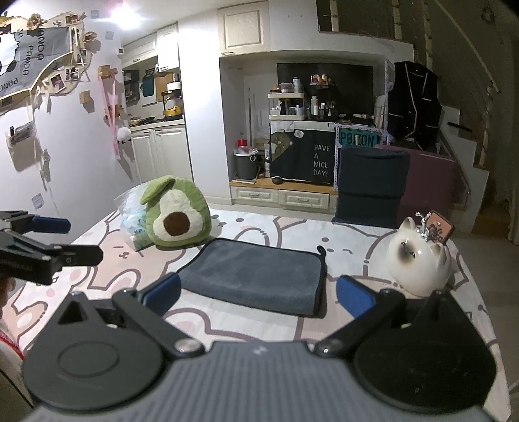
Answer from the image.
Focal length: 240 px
| the green avocado plush camera distance | 23.6 in |
| the dark grey towel real-world length | 12.4 in |
| the dark grey towel located at (259, 276) ↔ the white cat-shaped jar located at (420, 263) distance | 13.3 in |
